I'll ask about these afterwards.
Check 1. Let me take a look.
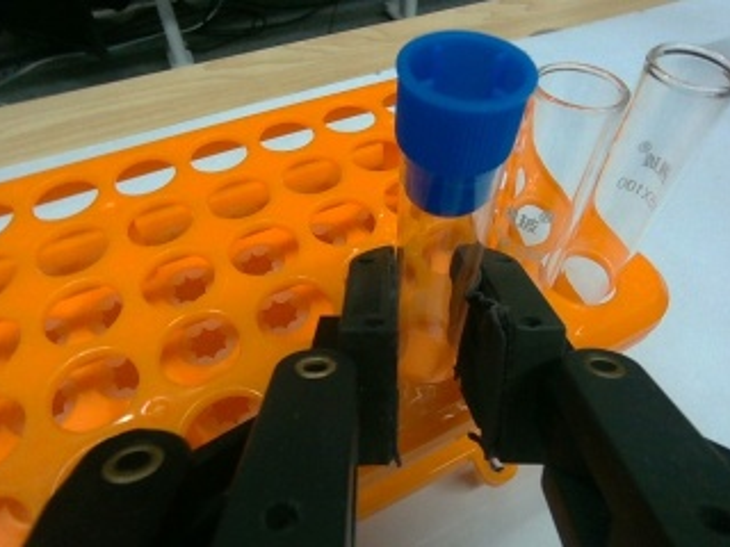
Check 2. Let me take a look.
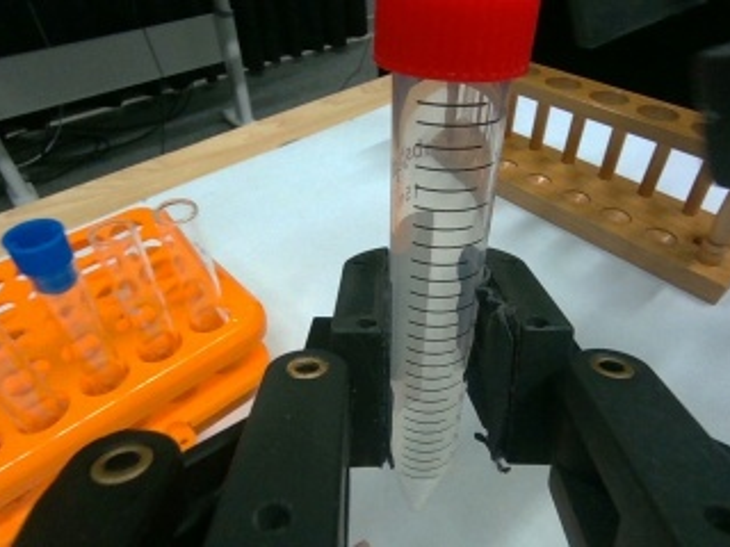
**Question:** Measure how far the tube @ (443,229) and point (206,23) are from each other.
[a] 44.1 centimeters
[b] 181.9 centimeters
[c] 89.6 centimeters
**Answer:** b

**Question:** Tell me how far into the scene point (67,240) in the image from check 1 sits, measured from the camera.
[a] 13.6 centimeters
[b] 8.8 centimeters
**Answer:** a

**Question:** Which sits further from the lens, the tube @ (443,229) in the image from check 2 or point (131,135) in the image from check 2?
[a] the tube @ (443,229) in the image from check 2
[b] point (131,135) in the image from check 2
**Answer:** b

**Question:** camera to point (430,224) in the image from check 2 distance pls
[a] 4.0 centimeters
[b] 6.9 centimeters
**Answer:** b

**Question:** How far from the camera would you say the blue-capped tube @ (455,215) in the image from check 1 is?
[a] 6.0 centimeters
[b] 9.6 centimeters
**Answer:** a

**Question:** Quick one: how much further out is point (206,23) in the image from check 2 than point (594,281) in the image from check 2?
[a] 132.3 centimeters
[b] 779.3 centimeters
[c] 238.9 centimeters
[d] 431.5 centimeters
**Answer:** a

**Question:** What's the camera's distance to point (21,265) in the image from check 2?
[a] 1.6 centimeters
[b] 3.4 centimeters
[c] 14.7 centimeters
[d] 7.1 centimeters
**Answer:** c

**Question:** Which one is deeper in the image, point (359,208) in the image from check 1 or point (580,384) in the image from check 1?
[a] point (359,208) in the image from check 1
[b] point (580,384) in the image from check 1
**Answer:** a

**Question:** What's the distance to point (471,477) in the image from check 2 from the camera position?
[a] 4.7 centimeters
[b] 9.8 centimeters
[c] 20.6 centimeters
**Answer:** c

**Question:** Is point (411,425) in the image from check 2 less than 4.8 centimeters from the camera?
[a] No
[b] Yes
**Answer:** a

